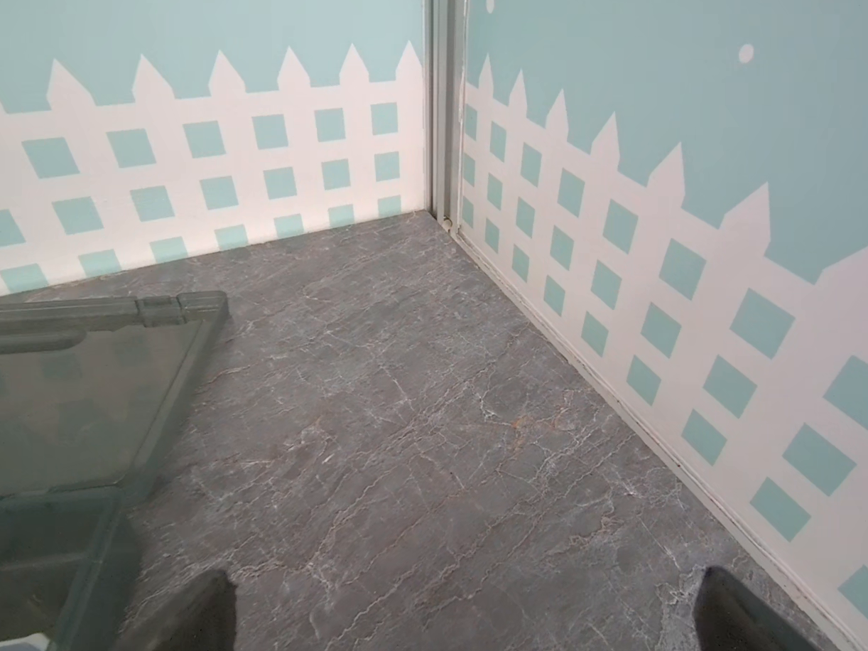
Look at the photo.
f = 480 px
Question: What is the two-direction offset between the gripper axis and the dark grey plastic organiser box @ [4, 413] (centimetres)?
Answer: 30.1 centimetres to the left, then 9.9 centimetres down

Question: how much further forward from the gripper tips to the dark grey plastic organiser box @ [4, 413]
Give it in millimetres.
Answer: 200 millimetres

